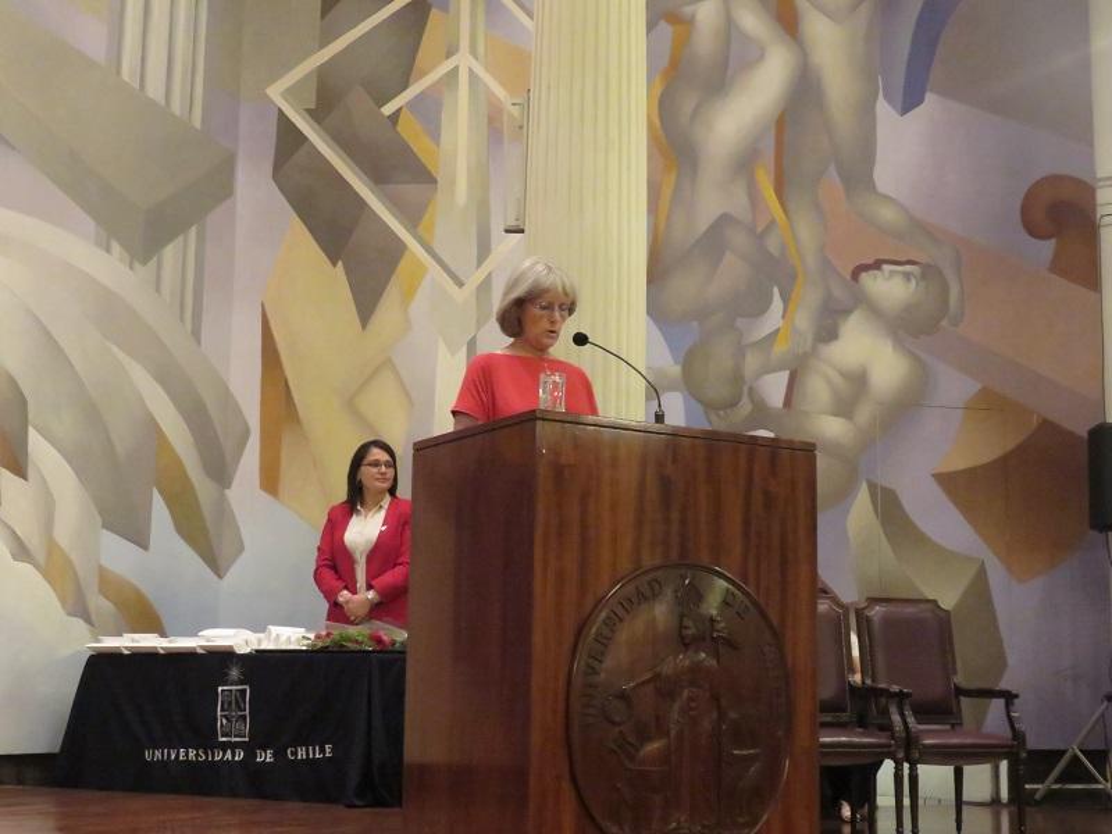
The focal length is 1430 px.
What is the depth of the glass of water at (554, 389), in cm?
309.2
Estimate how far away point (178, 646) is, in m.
5.824
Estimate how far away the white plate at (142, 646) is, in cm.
600.8
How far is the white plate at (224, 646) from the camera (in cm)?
572.7
